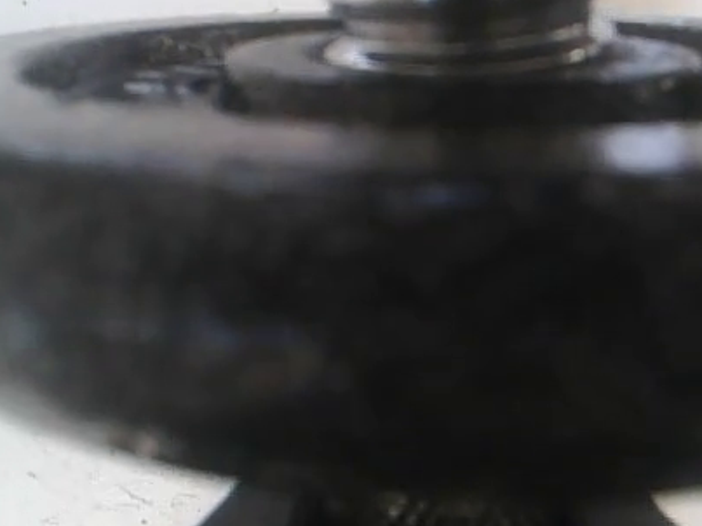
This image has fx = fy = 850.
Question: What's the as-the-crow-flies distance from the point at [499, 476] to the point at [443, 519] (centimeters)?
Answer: My estimate is 0.7 cm.

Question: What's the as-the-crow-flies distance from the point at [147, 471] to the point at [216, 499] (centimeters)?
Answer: My estimate is 1.5 cm.

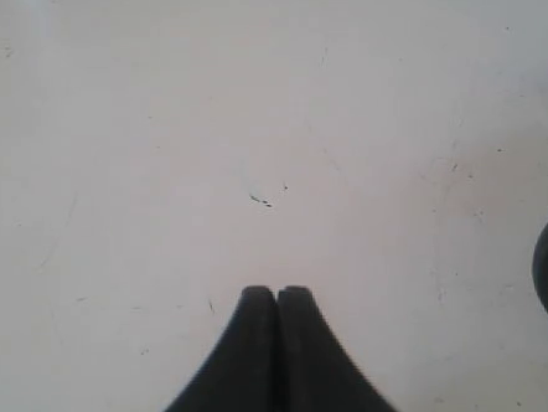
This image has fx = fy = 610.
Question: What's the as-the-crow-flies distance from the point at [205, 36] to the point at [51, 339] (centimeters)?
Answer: My estimate is 27.0 cm.

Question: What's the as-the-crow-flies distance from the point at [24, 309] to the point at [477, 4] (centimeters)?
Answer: My estimate is 38.5 cm.

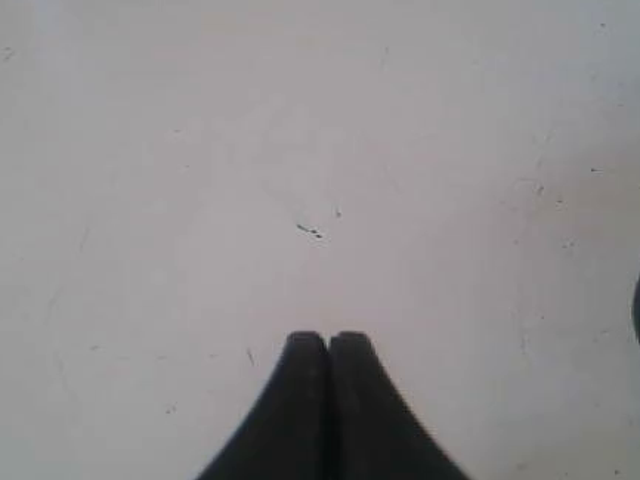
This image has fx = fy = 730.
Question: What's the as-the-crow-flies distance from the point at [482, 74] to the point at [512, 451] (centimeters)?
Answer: My estimate is 23.1 cm.

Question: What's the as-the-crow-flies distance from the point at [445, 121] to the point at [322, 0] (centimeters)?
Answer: My estimate is 16.2 cm.

